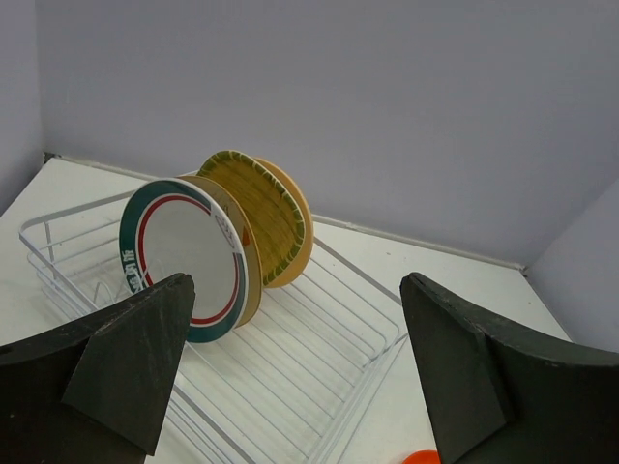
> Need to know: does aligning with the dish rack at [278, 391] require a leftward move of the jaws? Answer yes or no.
Yes.
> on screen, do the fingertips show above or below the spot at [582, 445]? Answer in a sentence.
The fingertips appear above the spot at [582, 445] in the photo.
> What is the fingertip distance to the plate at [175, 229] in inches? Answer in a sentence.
Distance from the claw tips to the plate at [175, 229] is estimated at 12.8 inches.
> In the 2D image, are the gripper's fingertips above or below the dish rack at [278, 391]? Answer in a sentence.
The gripper's fingertips appear above the dish rack at [278, 391] in the 2D image.
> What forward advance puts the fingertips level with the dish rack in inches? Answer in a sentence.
For the fingertips to be even with the dish rack, the arm must advance 2.7 inches.
